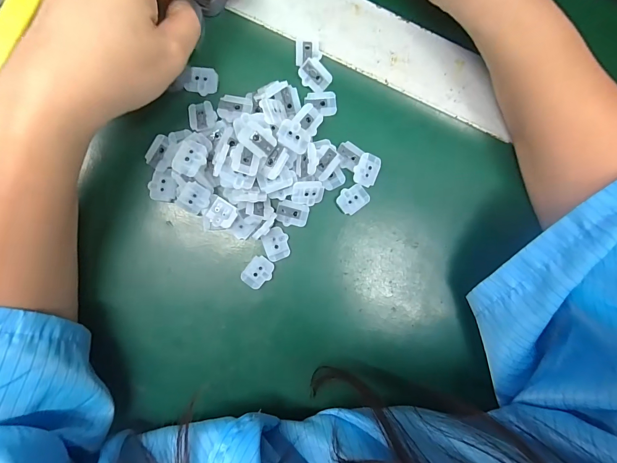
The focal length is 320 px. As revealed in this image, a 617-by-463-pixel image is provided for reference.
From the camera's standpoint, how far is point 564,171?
189 millimetres

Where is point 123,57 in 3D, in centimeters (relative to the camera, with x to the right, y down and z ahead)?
(-8.6, -8.0, 14.9)

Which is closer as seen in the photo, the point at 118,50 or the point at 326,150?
the point at 118,50

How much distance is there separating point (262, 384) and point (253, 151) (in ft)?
0.507

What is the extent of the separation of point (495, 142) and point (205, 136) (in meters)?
0.205

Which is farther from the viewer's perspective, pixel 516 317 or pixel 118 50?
pixel 516 317

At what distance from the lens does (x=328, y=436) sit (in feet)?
0.598

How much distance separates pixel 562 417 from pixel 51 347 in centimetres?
26.5

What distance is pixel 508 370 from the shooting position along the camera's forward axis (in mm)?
207

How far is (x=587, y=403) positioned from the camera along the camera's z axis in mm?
167

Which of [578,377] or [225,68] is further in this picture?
[225,68]

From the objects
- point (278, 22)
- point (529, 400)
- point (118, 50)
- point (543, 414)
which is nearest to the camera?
point (118, 50)

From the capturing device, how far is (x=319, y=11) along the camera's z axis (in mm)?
222

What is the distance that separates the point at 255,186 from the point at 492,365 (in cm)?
19.5

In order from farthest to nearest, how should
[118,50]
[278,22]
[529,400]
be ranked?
1. [278,22]
2. [529,400]
3. [118,50]

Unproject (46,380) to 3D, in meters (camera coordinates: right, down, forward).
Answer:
(-0.131, 0.075, 0.162)

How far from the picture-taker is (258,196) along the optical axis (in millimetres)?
201

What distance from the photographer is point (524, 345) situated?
196 mm

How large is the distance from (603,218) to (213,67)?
244 millimetres

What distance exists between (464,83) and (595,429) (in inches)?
8.50

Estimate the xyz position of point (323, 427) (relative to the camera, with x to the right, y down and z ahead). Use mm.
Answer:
(9, 114, 188)

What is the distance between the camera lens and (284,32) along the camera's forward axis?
0.220 metres

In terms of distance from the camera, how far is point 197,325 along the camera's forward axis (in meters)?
0.214
